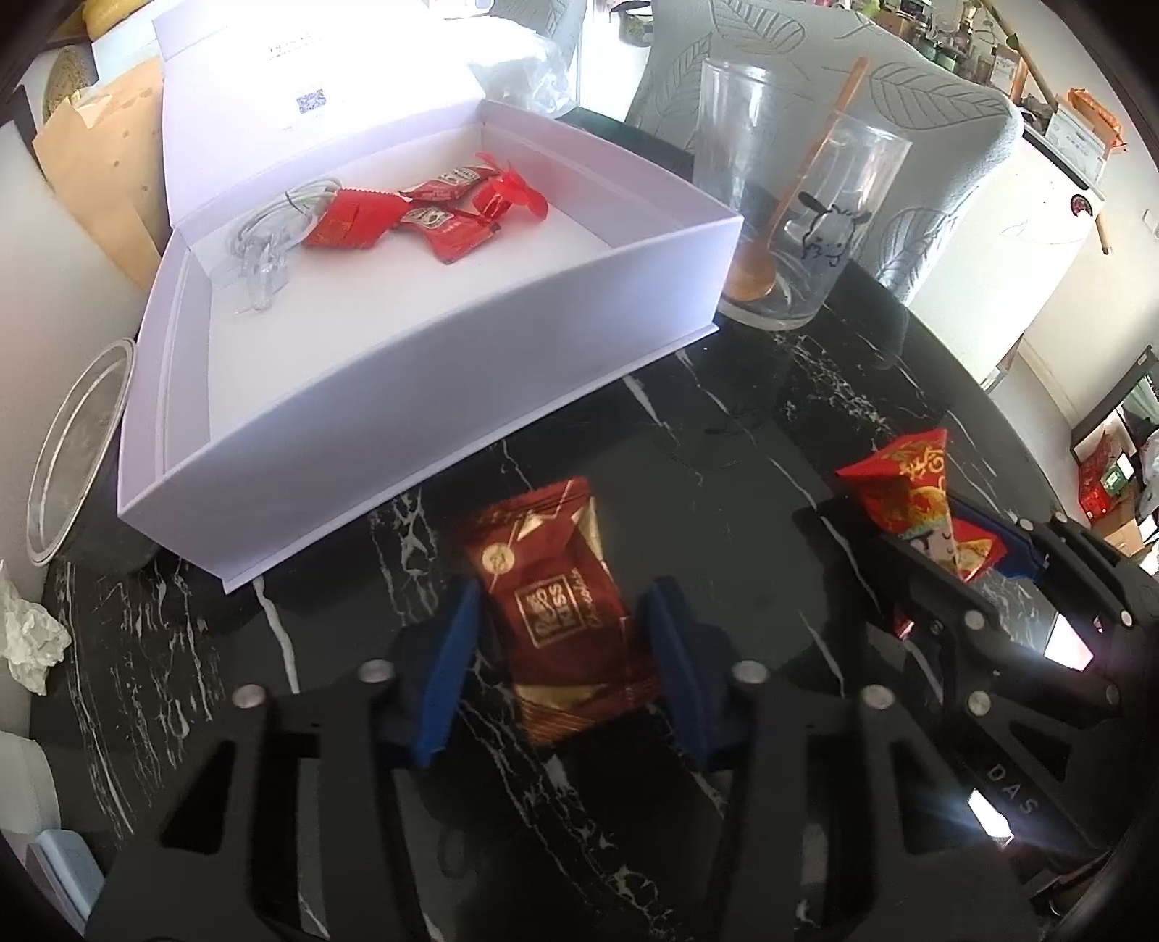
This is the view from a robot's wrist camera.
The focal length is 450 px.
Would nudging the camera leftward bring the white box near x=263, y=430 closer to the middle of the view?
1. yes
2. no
1
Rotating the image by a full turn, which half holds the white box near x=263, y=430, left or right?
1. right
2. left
2
